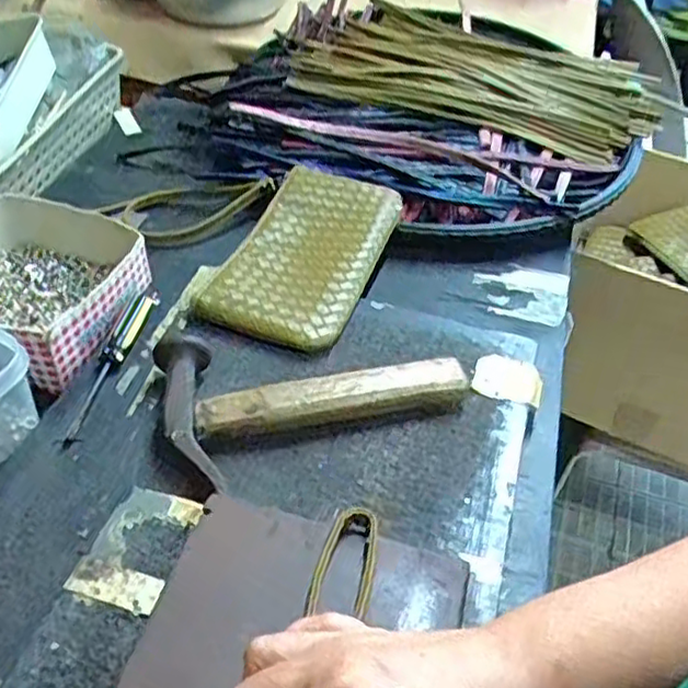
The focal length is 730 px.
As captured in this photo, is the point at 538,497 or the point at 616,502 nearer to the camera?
the point at 538,497

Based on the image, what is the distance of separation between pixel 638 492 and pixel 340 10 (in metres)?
0.98

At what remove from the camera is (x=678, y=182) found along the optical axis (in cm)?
97.1

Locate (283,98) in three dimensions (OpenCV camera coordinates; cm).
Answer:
(-6.2, -25.0, 74.2)

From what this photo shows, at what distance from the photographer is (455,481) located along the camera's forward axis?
456 millimetres

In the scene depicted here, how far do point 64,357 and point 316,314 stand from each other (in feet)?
0.58

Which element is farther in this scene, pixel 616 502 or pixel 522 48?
pixel 616 502

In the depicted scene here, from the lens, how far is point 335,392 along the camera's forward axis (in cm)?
46.7

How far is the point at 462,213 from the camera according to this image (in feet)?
2.23

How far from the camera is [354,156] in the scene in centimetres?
70.3

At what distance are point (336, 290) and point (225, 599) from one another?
27.0 cm

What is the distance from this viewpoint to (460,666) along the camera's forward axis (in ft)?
0.87

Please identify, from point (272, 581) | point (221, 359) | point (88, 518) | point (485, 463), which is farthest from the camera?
point (221, 359)

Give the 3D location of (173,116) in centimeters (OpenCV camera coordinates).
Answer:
(-18.1, -24.1, 77.3)

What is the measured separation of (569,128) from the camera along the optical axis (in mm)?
740

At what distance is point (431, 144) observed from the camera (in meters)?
0.71

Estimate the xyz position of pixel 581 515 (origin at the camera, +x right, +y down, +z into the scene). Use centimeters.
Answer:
(43.3, 31.3, 133.2)

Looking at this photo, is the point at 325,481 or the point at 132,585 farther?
the point at 325,481

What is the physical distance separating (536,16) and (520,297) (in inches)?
29.57

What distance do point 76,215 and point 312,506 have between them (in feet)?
1.03

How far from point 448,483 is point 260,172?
367 mm

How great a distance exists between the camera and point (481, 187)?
690mm

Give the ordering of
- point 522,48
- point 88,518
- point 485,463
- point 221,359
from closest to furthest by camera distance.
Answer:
1. point 88,518
2. point 485,463
3. point 221,359
4. point 522,48
